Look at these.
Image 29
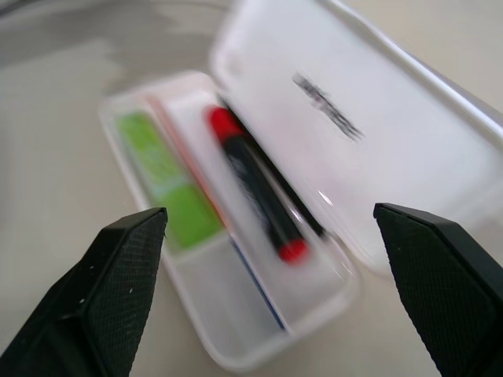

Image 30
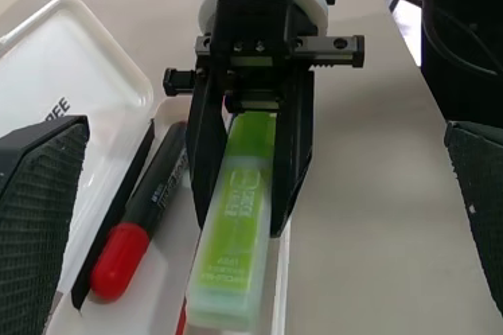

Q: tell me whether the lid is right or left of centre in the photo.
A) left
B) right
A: A)
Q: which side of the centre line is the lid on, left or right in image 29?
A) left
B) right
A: B)
